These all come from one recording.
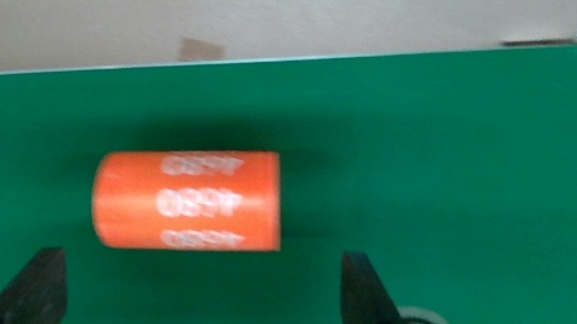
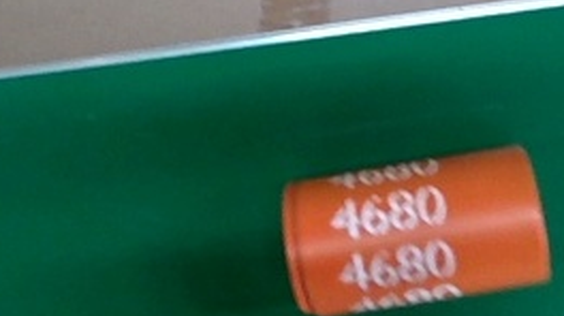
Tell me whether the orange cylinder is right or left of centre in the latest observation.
right
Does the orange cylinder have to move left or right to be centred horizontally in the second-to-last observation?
right
